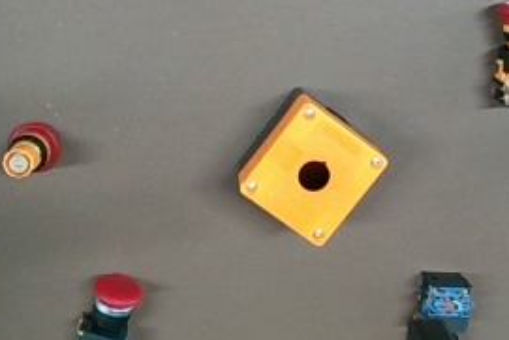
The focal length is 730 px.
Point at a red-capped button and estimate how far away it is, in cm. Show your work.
Location: (117, 292)
Edges: (94, 291), (143, 291)
Apparent span = 143 − 94 = 49 px
True span ≈ 3.7 cm
Distance from the camera = focal length × true span / apparent span = 730 × 3.7 / 49 = 55.1 cm
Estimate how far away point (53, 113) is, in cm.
53.7
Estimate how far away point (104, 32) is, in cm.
52.7
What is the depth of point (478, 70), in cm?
54.5
